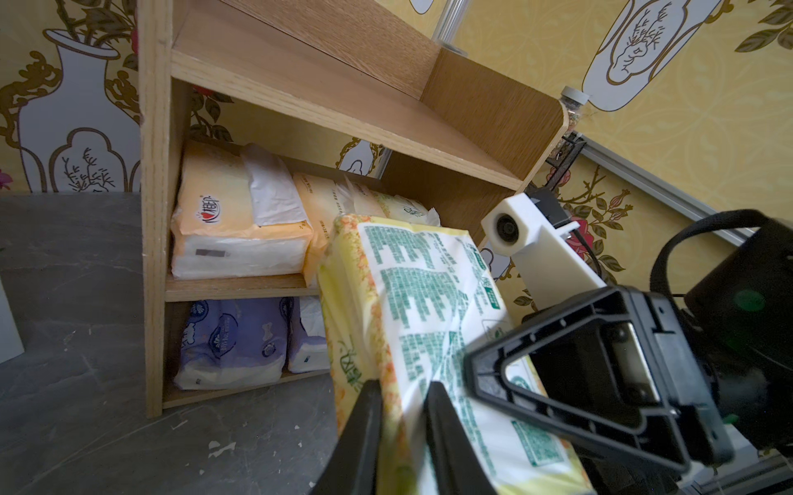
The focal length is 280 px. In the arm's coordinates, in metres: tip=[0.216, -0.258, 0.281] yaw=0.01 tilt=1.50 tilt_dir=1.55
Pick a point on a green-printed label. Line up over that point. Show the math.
Green-printed label: at (429, 300)
Spot straight below the gripper: (398, 396)
Gap right in the picture ≈ 0.005 m
Gap up in the picture ≈ 0.030 m
Picture right, in the arm's axes = (cos(yaw), sin(yaw)) = (cos(0.01), sin(0.01)) = (1.000, 0.010)
Picture up, in the arm's axes = (-sin(yaw), cos(yaw)) = (-0.010, 1.000)
Move = gap right × picture right + gap up × picture up = 0.005 × (1.000, 0.010) + 0.030 × (-0.010, 1.000) = (0.005, 0.030) m
New position = tip + move = (0.216, -0.258) + (0.005, 0.030) = (0.221, -0.228) m
Distance to move = √(0.005² + 0.030²) = 0.030 m
Lined up to begin with (within 0.02 m)? 0.030 ≥ 0.02, so no
